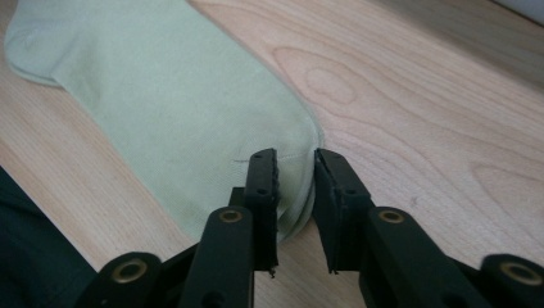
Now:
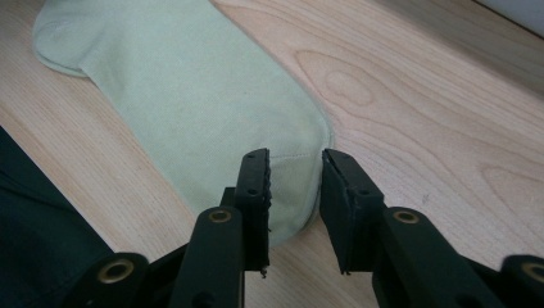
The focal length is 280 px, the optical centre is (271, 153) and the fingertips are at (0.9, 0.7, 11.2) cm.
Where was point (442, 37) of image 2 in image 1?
[428, 27]
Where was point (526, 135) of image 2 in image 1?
[521, 130]
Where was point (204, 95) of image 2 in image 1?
[183, 98]
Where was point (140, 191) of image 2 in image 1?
[116, 202]
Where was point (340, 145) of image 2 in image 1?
[326, 146]
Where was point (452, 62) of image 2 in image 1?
[439, 53]
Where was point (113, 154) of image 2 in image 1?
[89, 164]
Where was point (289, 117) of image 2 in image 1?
[272, 117]
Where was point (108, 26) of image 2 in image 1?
[81, 31]
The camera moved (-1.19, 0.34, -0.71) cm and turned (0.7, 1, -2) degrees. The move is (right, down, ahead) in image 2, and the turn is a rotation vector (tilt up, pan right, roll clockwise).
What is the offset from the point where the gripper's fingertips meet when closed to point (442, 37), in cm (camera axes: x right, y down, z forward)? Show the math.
Same point in image 1: (428, 27)
Lens distortion: small
Without the rotation = (428, 27) rotated by (-0.7, -1, 2) degrees = (425, 38)
Disparity in x = 425 - 442 = -17 px
Pixels from centre = 425 - 271 = 154 px
Depth = (focal length * move right - pixels from centre * move ahead) / disparity = (280 * (-1.19) - 154 * (-0.71)) / (-17) = (-333.2 - (-109.34)) / (-17) = -223.86 / (-17) = 13.2 cm
Right of the camera = (x - centre x) * depth / focal length = (442 - 271) * 13.2 / 280 = 8.1 cm
Down from the camera = (y - centre y) * depth / focal length = (37 - 153) * 13.2 / 280 = -5.5 cm
From the fingertips = (right, down, depth) - fingertips = (8.1, -5.5, 13.2) - (0.9, 0.7, 11.2) = (7.2, -6.2, 2.0) cm
If I closed now, would that point be between the fingertips? no
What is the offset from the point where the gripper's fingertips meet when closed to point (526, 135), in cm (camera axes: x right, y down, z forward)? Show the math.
Same point in image 1: (521, 130)
Lens distortion: small
Without the rotation = (521, 130) rotated by (-0.7, -1, 2) degrees = (513, 142)
Disparity in x = 513 - 526 = -13 px
Pixels from centre = 513 - 271 = 242 px
Depth = (focal length * move right - pixels from centre * move ahead) / disparity = (280 * (-1.19) - 242 * (-0.71)) / (-13) = (-333.2 - (-171.82)) / (-13) = -161.38 / (-13) = 12.4 cm
Right of the camera = (x - centre x) * depth / focal length = (526 - 271) * 12.4 / 280 = 11.3 cm
Down from the camera = (y - centre y) * depth / focal length = (135 - 153) * 12.4 / 280 = -0.8 cm
From the fingertips = (right, down, depth) - fingertips = (11.3, -0.8, 12.4) - (0.9, 0.7, 11.2) = (10.4, -1.5, 1.2) cm
If I closed now, would that point be between the fingertips? no
